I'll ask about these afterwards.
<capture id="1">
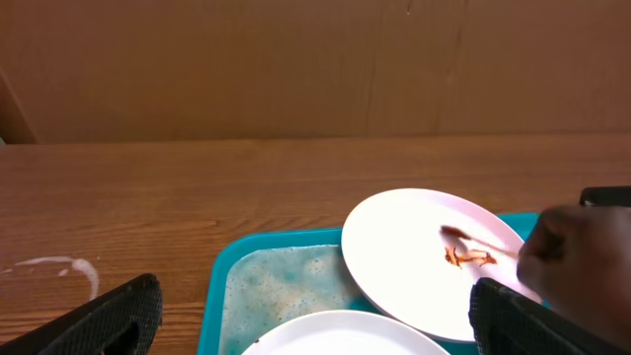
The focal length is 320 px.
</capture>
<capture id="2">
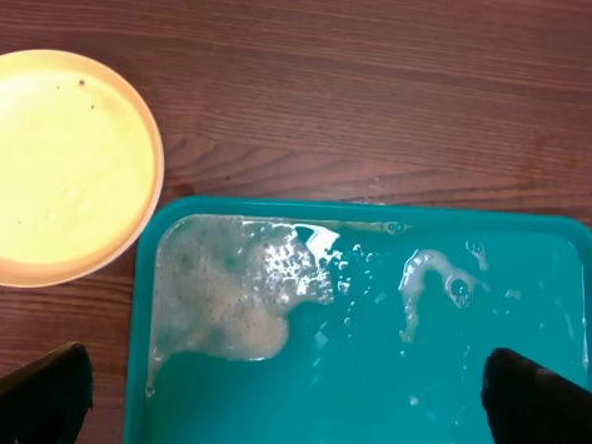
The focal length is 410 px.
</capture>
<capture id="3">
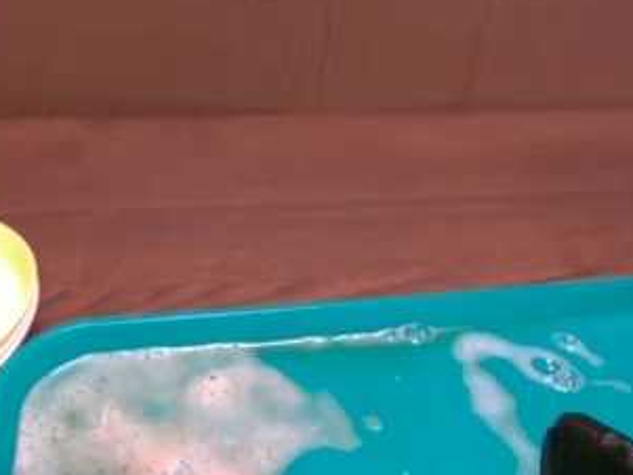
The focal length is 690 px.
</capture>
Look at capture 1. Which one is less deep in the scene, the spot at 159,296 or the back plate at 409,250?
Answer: The spot at 159,296
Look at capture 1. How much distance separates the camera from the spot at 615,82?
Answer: 0.618 metres
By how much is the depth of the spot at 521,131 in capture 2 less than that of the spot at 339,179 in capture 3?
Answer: 0.143 metres
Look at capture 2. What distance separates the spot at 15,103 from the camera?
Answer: 0.324 metres
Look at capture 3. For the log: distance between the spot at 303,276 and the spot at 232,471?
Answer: 0.155 metres
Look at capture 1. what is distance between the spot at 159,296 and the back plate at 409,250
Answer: 0.289 metres
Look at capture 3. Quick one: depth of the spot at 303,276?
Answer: 0.424 metres
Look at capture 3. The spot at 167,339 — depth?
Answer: 0.349 metres
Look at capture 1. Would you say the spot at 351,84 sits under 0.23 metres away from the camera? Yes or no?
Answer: No
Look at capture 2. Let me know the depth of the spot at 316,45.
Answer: 0.376 metres
